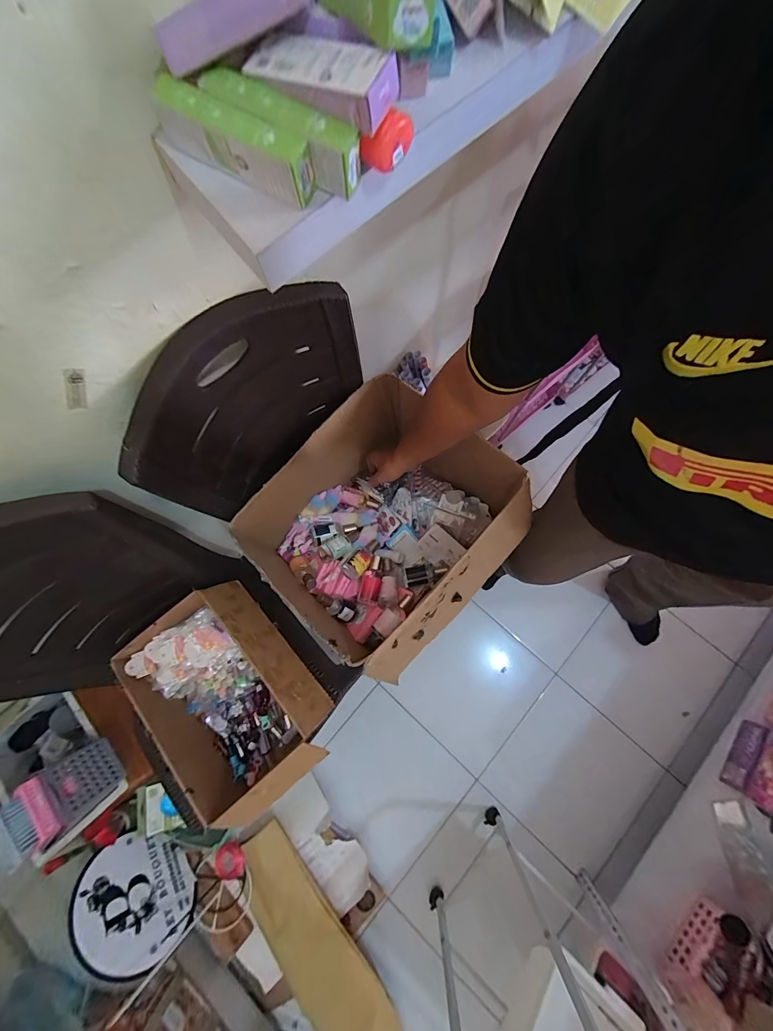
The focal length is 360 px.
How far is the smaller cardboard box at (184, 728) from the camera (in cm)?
68.6
